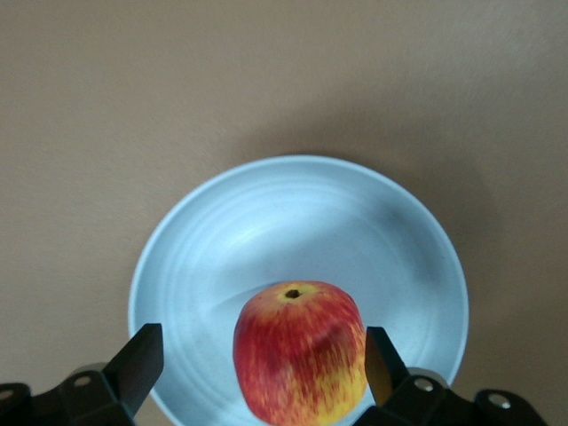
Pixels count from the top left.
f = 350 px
the apple at (301, 351) range from camera: 15.3cm
the apple at (301, 351) to the plate at (293, 223) dist: 8.1cm
the plate at (293, 223) depth (from camera): 21.2cm
lens-to-spot at (268, 114) distance: 20.7cm
the spot at (147, 160) depth: 21.1cm
camera distance the spot at (536, 368) minus the spot at (108, 19): 3.4cm
the spot at (366, 90) z distance from camera: 20.4cm
the spot at (114, 403) camera depth: 8.8cm
